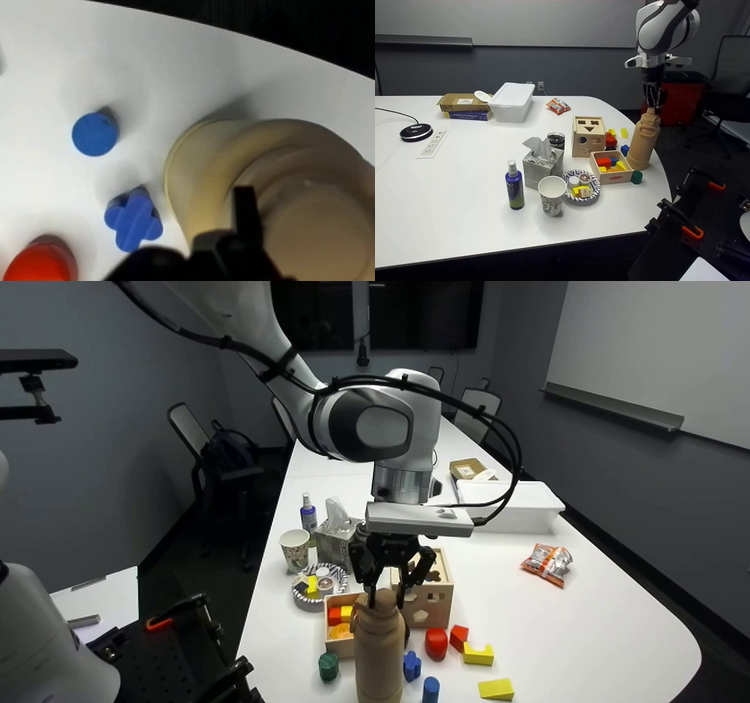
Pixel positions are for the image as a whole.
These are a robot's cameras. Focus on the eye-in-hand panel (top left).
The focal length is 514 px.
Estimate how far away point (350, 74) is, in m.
0.434
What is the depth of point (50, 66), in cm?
39.4
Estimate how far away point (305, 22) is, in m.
1.223
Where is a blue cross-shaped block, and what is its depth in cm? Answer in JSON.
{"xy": [133, 221], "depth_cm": 37.3}
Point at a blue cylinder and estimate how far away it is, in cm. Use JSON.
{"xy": [96, 133], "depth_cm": 34.6}
